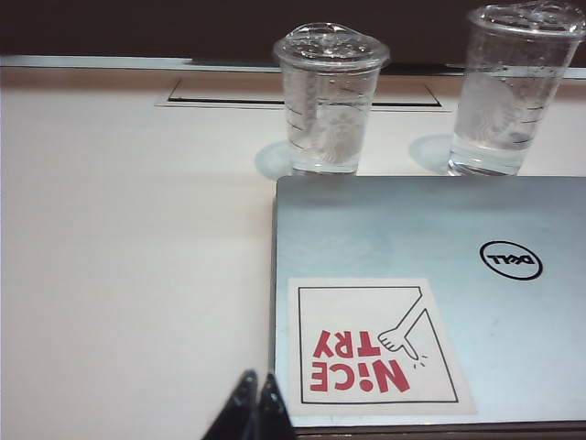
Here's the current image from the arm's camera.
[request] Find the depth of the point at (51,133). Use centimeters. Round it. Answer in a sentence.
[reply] The point at (51,133) has a depth from the camera of 48 cm.
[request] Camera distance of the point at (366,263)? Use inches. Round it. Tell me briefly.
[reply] The point at (366,263) is at a depth of 11 in.
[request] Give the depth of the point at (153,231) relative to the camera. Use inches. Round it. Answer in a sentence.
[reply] The point at (153,231) has a depth from the camera of 13 in.
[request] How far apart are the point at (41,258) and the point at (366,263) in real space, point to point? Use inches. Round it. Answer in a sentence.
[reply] The segment joining the point at (41,258) and the point at (366,263) has a length of 9 in.
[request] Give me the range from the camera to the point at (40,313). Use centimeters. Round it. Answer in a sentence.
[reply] The camera sees the point at (40,313) at a depth of 27 cm.
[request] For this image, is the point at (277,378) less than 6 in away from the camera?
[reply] nope
